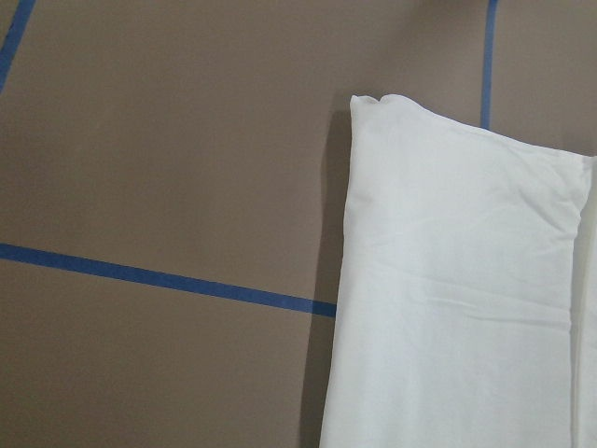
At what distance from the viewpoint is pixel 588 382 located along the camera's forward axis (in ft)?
1.22

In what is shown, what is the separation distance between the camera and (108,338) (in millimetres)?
290

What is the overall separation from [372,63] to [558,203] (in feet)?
0.71

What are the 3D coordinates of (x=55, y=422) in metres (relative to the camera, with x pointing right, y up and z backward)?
(-0.153, -0.123, -0.271)

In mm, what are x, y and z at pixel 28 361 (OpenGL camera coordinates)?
(-172, -86, -275)

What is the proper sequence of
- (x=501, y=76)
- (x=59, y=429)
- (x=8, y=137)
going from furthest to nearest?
1. (x=501, y=76)
2. (x=8, y=137)
3. (x=59, y=429)

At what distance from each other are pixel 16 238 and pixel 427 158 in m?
0.32

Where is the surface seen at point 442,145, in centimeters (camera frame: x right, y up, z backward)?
(12.7, 7.2, -38.4)

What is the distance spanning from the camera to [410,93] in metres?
0.40

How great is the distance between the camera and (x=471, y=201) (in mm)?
381

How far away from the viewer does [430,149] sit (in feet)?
1.24

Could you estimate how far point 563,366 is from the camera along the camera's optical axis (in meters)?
0.37

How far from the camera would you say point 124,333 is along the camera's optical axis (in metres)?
0.29

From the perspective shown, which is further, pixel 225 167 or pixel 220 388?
pixel 225 167

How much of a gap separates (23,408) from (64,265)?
3.59 inches

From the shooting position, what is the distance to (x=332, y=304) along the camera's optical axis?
0.33 meters

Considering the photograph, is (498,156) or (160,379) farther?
(498,156)

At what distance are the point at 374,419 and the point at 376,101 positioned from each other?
0.26 meters

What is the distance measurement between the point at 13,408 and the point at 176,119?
222 millimetres

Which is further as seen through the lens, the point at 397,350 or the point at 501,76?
the point at 501,76

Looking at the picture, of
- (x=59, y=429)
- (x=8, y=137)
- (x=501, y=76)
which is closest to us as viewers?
(x=59, y=429)

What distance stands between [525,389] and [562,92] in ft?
0.97

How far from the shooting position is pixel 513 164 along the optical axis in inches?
15.74
